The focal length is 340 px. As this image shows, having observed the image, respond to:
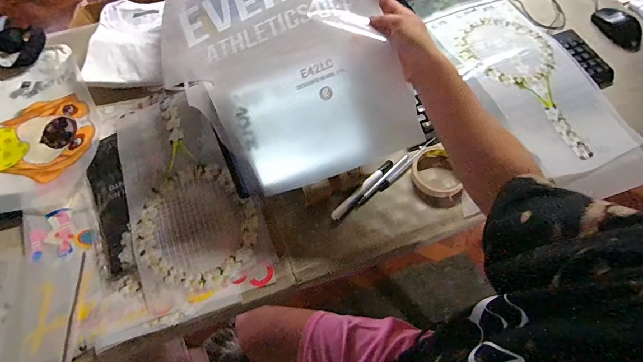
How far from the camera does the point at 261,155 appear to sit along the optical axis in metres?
0.503

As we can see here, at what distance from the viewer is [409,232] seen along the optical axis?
544mm

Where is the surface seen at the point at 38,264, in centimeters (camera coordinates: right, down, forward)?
(-43.4, 12.7, 52.7)

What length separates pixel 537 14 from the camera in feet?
2.591

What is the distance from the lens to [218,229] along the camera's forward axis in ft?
1.735

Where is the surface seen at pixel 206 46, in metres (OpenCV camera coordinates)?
(-0.179, -0.209, 0.530)

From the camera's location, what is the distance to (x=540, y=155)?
598 millimetres

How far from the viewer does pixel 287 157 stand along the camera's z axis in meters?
0.517

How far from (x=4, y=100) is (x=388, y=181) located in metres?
0.775

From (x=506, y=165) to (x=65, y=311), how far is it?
623 mm

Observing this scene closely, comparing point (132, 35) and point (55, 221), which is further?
point (132, 35)

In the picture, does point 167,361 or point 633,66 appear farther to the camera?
point 633,66

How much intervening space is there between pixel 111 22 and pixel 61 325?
2.164 ft

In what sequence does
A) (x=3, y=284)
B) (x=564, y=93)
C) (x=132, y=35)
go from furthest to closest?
(x=132, y=35) → (x=564, y=93) → (x=3, y=284)

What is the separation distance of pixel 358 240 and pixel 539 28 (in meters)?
0.626

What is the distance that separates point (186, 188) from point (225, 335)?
2.503 feet

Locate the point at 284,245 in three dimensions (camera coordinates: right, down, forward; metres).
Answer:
(-0.057, 0.098, 0.524)

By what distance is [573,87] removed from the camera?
65.3 centimetres

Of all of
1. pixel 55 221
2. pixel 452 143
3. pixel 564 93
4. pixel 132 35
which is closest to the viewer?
pixel 452 143

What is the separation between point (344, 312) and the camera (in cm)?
70.1

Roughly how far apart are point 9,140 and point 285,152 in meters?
0.530

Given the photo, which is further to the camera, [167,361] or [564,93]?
[564,93]

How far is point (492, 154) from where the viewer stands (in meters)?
0.424
